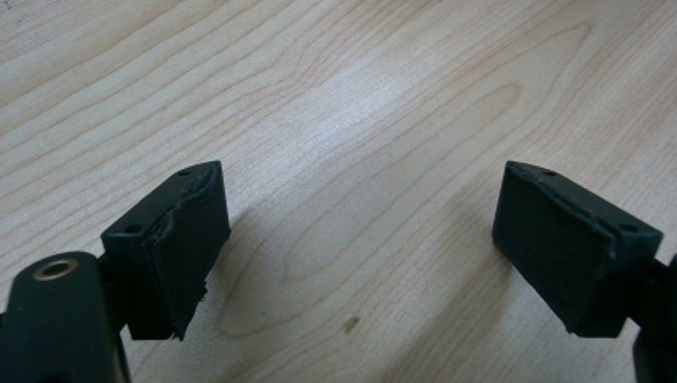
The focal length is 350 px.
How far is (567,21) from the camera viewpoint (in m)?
0.14

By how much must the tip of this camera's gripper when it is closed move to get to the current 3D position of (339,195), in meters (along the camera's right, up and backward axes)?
(-0.005, -0.006, -0.002)

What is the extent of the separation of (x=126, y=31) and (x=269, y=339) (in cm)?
13.1

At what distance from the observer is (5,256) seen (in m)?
0.10

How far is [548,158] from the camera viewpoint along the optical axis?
11.5 cm

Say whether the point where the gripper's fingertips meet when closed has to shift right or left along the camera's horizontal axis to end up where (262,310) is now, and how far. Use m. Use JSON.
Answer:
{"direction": "left", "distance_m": 0.026}

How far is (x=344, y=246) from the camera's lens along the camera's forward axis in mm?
103

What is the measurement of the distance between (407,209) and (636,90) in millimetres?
101

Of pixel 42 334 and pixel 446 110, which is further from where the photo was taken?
pixel 446 110

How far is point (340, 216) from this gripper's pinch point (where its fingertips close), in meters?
0.01

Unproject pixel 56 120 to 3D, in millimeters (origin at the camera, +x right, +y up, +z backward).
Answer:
(-98, 25, -120)

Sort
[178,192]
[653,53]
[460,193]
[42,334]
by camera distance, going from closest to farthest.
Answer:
[42,334]
[178,192]
[460,193]
[653,53]

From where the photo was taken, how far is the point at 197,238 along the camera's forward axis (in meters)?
0.08

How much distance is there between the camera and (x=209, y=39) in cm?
13.6

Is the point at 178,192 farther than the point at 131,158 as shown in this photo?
No

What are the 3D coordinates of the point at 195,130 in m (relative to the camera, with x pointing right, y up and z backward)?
(-0.049, 0.021, -0.119)

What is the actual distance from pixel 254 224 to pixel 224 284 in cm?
1.9

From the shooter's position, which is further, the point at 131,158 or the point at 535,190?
the point at 131,158

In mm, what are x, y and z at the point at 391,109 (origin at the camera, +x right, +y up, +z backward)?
(19, 29, -123)

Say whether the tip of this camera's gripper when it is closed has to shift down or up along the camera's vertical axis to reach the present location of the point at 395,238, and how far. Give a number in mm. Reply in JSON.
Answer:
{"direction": "down", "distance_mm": 19}

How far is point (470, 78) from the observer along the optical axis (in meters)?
0.13

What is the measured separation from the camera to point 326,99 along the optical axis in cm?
12.4

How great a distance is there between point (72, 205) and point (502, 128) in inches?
5.62

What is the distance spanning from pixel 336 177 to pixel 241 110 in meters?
0.04

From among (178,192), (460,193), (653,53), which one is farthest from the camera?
(653,53)

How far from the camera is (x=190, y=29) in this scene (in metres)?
0.14

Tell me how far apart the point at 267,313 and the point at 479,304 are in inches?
2.32
